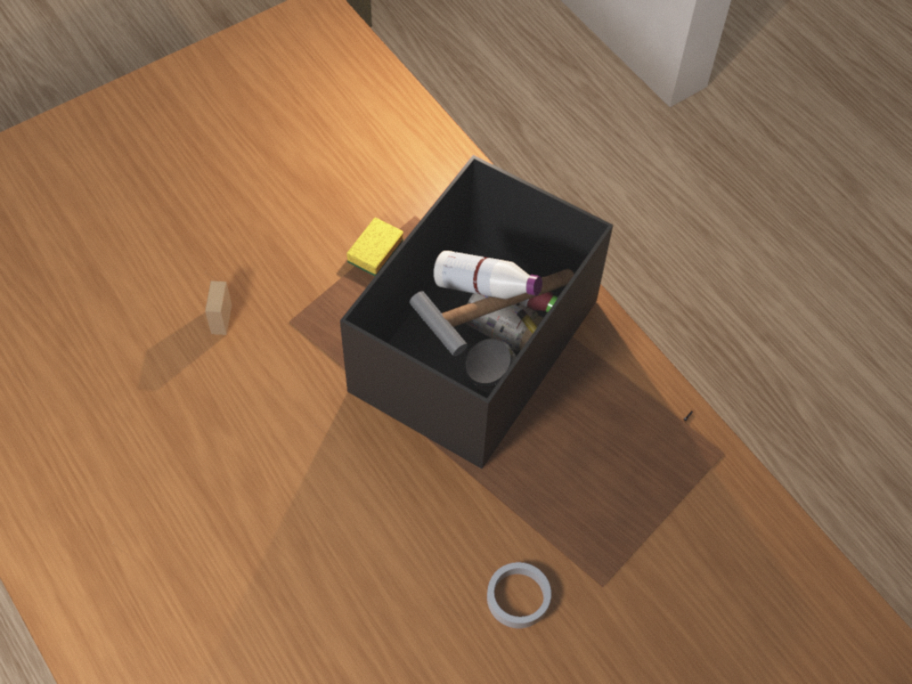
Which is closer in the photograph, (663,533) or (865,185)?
(663,533)

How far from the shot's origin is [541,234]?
210.6 cm

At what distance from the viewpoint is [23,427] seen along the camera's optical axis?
2.027 metres

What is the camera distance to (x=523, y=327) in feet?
6.748

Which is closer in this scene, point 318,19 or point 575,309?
point 575,309

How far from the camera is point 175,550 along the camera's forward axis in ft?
6.313

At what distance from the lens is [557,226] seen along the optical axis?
206.3 cm

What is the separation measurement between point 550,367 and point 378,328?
296 millimetres

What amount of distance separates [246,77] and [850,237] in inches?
63.77

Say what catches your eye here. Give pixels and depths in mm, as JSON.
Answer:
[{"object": "can", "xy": [488, 363], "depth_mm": 2047}, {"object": "battery", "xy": [526, 321], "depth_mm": 2045}]

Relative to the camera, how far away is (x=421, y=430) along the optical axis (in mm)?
2021

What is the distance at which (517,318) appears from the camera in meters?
2.062

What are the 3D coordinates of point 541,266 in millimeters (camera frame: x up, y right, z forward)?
(130, 149, 2179)

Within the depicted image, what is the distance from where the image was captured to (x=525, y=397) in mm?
2036

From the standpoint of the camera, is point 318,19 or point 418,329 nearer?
point 418,329

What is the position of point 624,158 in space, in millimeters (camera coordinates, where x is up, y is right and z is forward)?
(481, 443, 3310)

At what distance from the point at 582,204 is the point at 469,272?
1333mm

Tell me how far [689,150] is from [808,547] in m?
1.607
